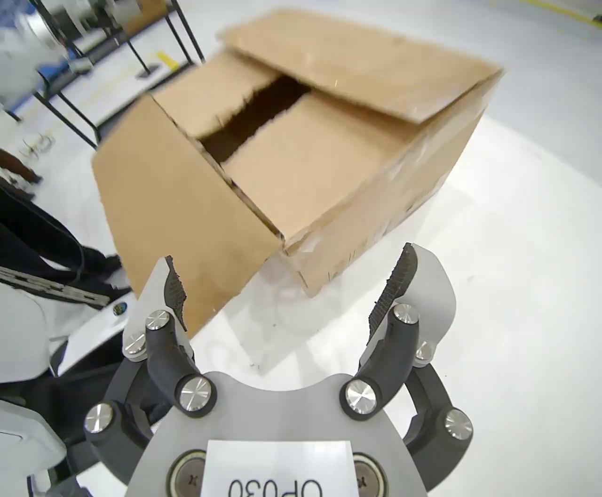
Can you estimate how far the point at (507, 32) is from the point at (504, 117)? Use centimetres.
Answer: 93.2cm.
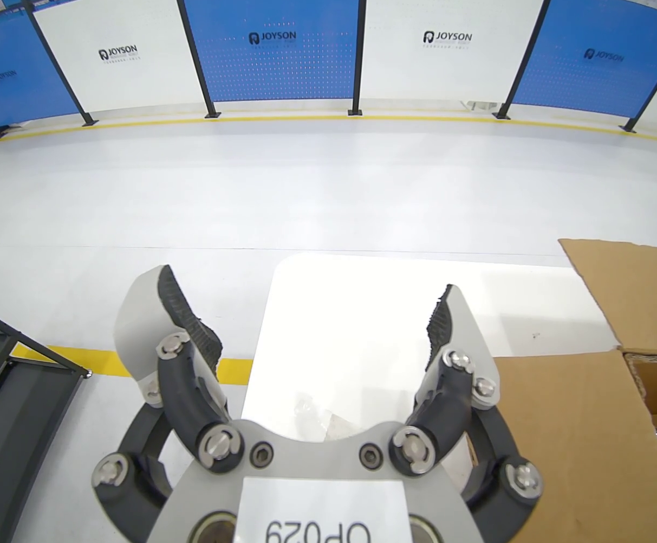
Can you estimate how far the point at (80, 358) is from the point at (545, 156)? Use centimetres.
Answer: 335.6cm.
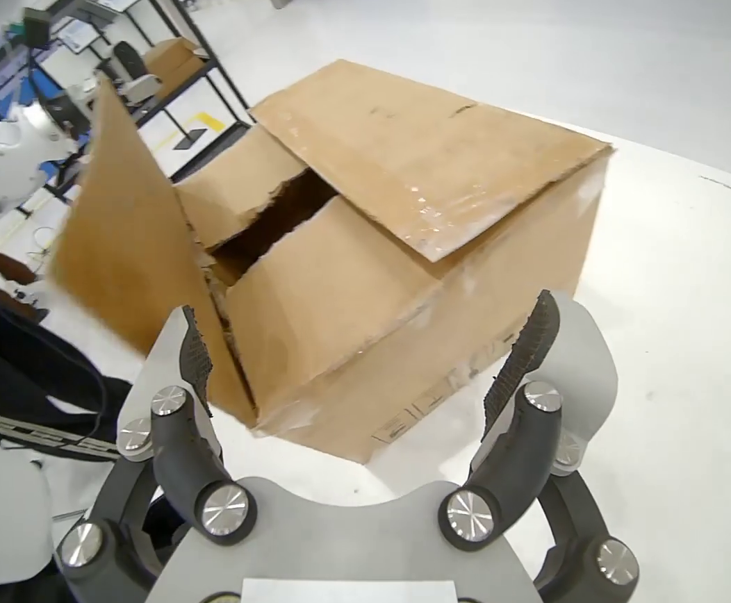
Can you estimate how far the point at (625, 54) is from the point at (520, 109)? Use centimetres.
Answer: 51.9cm.
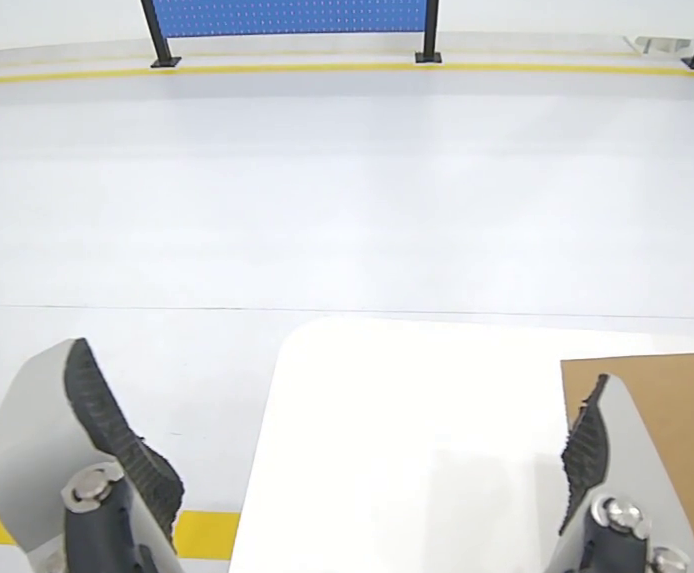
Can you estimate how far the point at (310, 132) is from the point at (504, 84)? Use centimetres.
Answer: 103.8cm.
